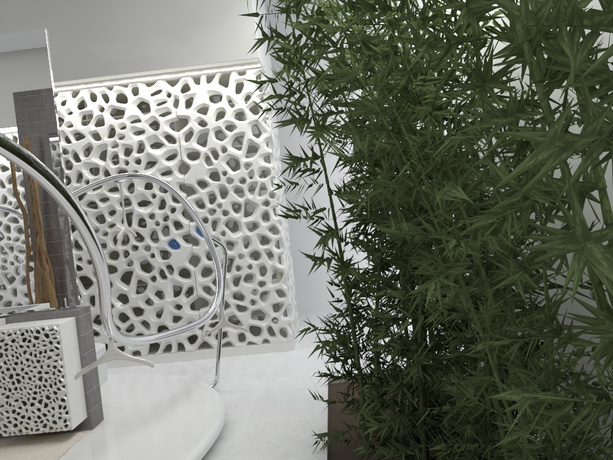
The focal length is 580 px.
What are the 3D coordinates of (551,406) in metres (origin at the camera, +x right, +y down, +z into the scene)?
(0.70, 0.50, 1.65)

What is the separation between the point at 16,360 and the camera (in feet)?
12.5

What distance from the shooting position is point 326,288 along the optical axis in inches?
340

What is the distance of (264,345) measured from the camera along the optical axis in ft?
21.0

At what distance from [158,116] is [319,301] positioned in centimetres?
371

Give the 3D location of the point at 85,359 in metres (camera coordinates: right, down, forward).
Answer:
(-1.55, 0.91, 4.07)

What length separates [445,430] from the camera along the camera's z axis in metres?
3.00

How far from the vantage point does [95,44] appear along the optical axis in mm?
5947

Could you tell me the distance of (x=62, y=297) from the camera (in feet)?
13.7

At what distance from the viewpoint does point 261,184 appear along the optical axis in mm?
6363

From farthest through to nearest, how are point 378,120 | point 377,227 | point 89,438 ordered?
point 89,438 → point 377,227 → point 378,120

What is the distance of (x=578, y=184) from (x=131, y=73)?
18.1 feet

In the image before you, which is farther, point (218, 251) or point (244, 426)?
point (218, 251)

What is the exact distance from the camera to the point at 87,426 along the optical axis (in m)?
4.08

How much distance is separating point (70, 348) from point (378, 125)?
3.20m

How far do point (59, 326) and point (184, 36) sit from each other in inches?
132

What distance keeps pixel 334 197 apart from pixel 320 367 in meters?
3.49

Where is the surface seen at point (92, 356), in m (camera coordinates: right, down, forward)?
(-1.54, 0.92, 4.19)

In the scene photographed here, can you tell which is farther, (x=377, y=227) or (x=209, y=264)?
(x=209, y=264)

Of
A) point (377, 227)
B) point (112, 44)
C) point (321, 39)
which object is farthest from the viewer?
point (112, 44)

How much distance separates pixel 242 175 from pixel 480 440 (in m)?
4.45

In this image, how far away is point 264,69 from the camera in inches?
254

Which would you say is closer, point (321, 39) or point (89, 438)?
point (321, 39)
